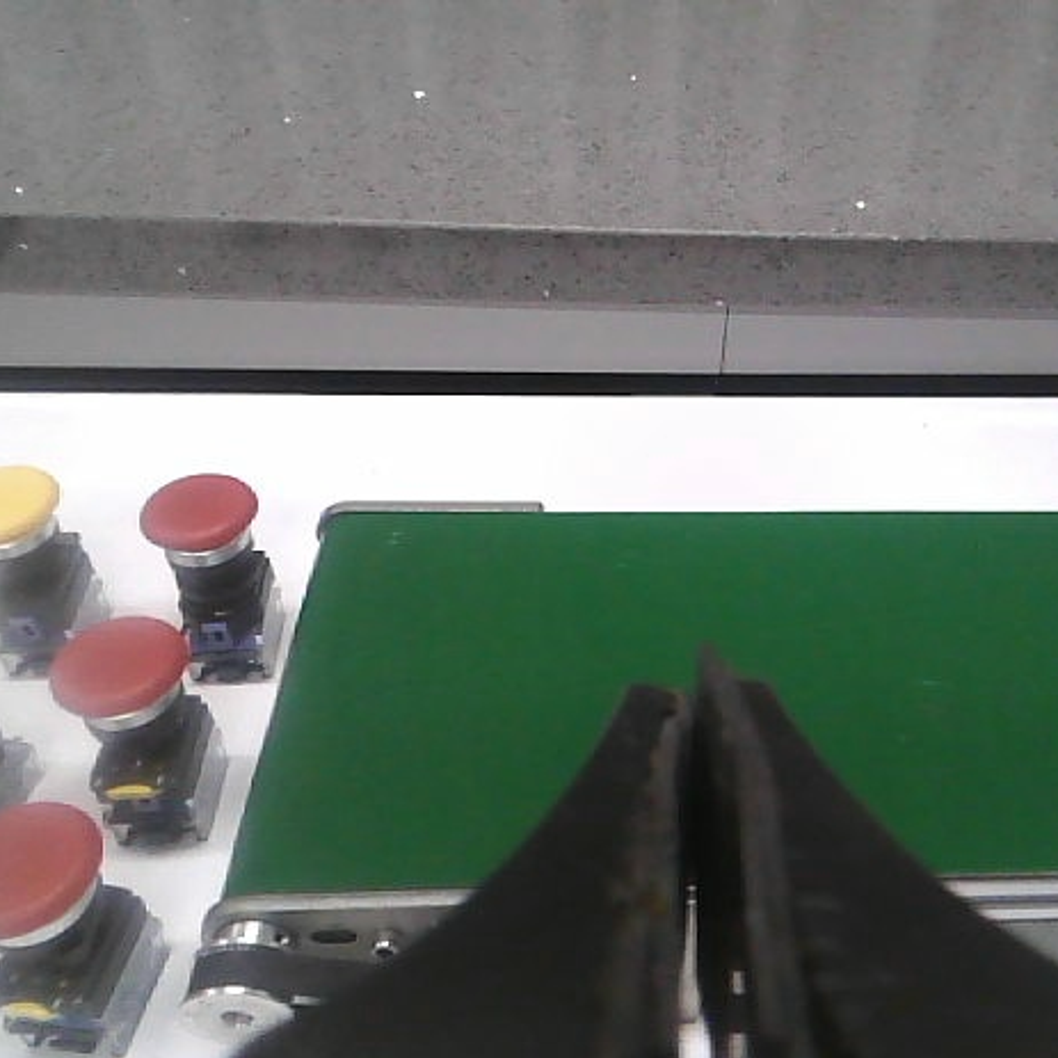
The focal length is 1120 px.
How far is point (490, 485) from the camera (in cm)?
52.3
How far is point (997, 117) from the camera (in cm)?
64.1
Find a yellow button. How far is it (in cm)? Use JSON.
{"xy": [3, 503], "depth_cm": 39.0}
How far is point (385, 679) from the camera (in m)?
0.348
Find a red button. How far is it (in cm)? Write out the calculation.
Location: (28, 862)
Endpoints: (28, 805), (28, 933)
Size in the image = 933 - 805 = 128 px
True size ~ 3.5 cm
Depth = focal length * true size / size in the image = 1120 * 3.5 / 128 = 30.6 cm
